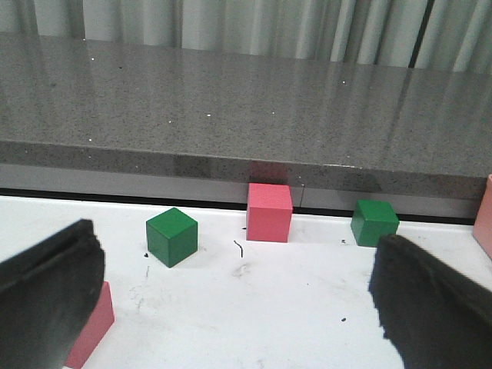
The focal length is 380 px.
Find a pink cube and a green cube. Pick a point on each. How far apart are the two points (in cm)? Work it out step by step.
Pink cube: pixel (269, 215), depth ≈ 51.1 cm
Green cube: pixel (171, 231), depth ≈ 46.7 cm
Gap in the image plane ≈ 12.4 cm
Depth gap = 51.1 - 46.7 = 4.4 cm
Total distance = √(gap in the image plane² + depth gap²) = √(12.4² + 4.4²) = 13.2 cm
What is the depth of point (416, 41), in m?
1.100
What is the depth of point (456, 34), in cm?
108.9
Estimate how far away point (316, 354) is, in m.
0.393
